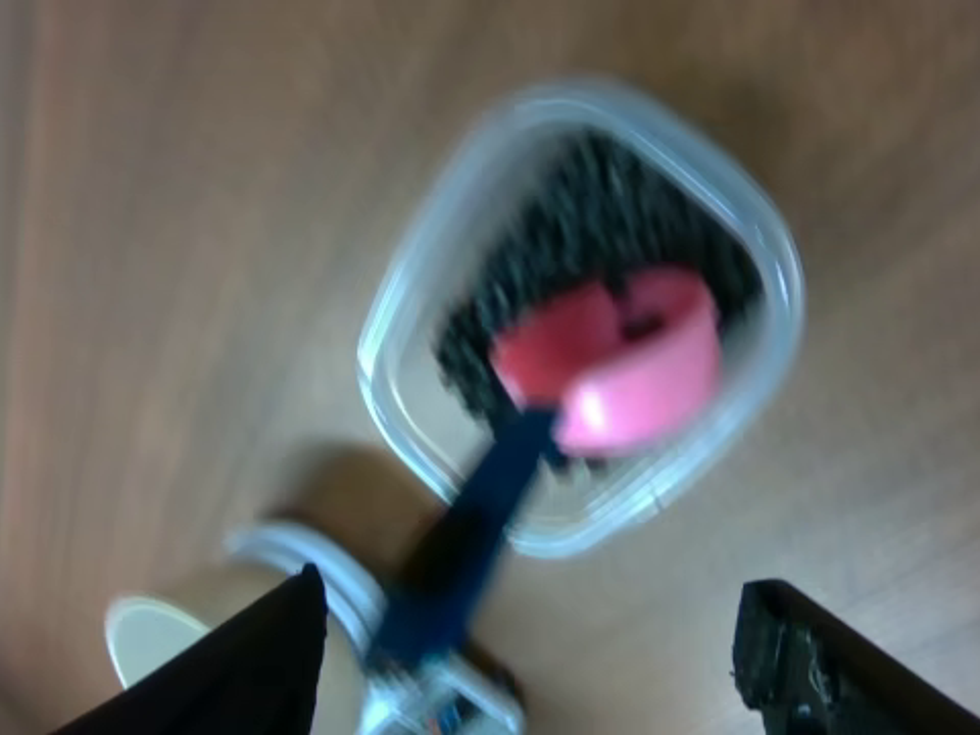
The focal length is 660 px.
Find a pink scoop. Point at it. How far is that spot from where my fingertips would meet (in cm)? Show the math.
Where the fingertips would meet: at (538, 609), depth ≈ 9.5 cm
Pink scoop: at (613, 358), depth ≈ 21.3 cm
Forward = object depth − fingertip depth = 21.3 − 9.5 = 11.8 cm
Right of the fingertips ≈ 2.4 cm
Down from the fingertips ≈ -3.7 cm
Total distance = √(forward² + right² + down²) = √(11.8² + 2.4² + (-3.7)²) = 12.6 cm
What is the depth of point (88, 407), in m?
0.50
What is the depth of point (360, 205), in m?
0.32
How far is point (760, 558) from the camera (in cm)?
29.8
